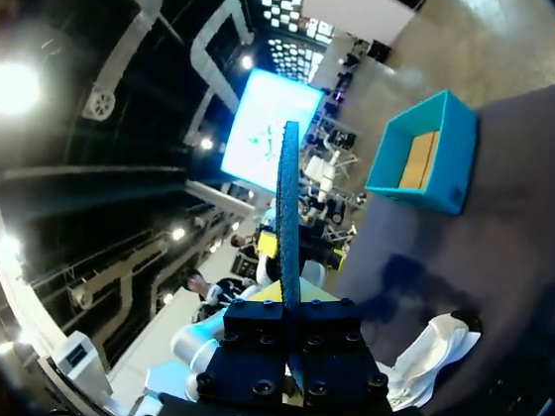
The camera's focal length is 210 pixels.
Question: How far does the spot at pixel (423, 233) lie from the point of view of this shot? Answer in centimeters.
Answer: ~49.4 centimeters

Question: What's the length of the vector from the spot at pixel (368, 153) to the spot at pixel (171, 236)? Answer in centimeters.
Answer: ~624.9 centimeters

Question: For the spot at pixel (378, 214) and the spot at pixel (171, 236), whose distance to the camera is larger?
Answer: the spot at pixel (171, 236)

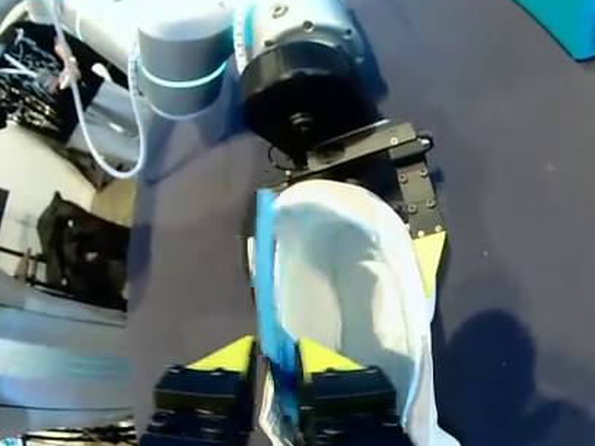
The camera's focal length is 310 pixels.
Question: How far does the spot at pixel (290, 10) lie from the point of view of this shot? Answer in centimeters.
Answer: ~20.4 centimeters

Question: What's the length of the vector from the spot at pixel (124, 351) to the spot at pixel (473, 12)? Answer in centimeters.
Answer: ~91.8 centimeters

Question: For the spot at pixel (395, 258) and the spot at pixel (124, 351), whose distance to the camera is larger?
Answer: the spot at pixel (124, 351)

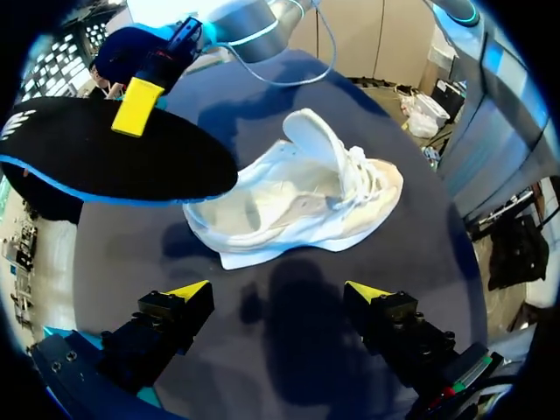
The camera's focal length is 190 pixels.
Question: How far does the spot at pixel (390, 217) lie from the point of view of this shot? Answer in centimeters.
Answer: ~25.2 centimeters

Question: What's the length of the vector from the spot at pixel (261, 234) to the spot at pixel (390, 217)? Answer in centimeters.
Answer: ~20.9 centimeters

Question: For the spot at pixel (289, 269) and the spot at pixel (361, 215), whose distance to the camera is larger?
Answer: the spot at pixel (289, 269)

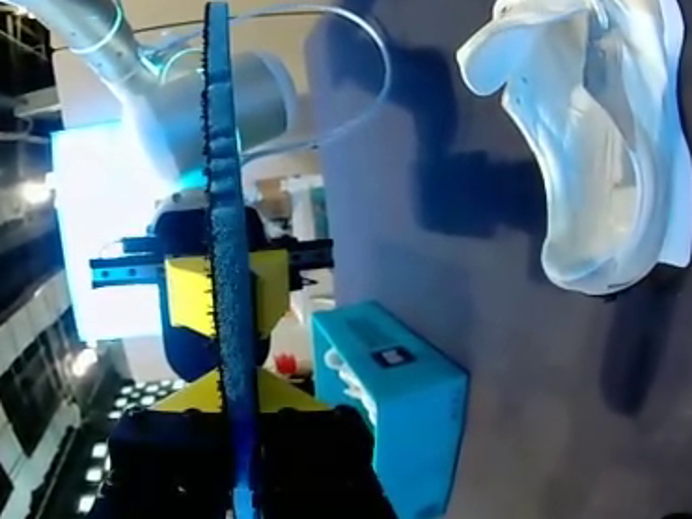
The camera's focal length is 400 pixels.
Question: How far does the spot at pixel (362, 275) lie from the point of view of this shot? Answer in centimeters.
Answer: ~89.3 centimeters

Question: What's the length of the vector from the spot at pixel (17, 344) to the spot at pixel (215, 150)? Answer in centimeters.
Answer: ~592.8 centimeters

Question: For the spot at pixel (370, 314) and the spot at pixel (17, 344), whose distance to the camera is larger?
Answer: the spot at pixel (17, 344)

